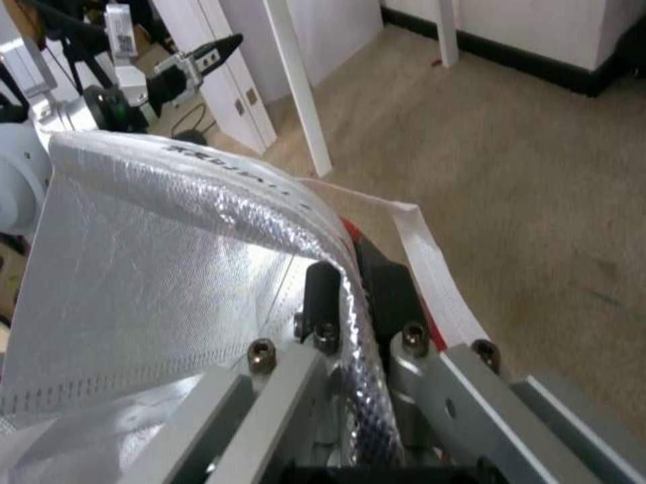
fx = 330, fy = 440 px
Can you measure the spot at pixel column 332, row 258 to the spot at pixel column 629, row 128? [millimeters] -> 932 mm
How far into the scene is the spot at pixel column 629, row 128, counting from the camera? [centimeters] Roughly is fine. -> 72 cm
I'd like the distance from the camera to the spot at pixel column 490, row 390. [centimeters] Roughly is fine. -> 7 cm
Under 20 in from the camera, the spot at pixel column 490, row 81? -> no
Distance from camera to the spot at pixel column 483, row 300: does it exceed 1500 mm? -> no
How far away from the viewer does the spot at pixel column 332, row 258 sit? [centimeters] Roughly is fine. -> 12 cm
